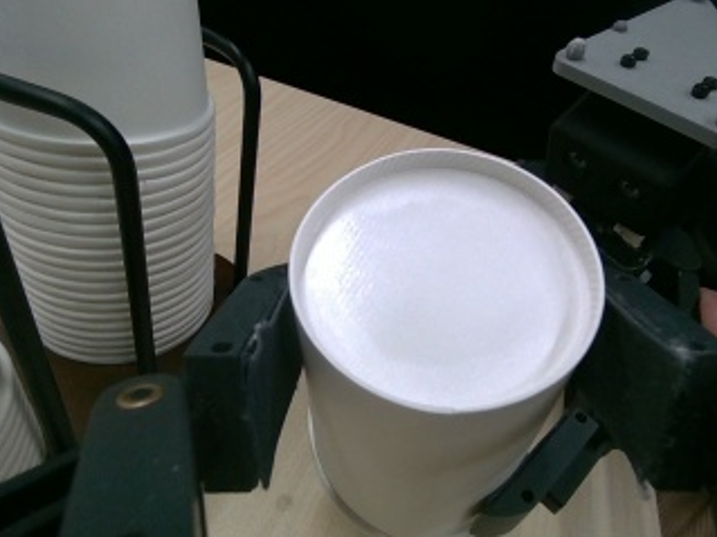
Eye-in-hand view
dist the stacked cups located at <93, 210> to the white paper cup located at <441, 335>, in mm? Digits only.

130

distance the point at <414, 216> and the point at <118, 331>
Measure in mm. Digits only.

151

In three-dimensional space, how far apart are the point at <452, 396> and the point at <695, 430>, in mm? Digits only.

35

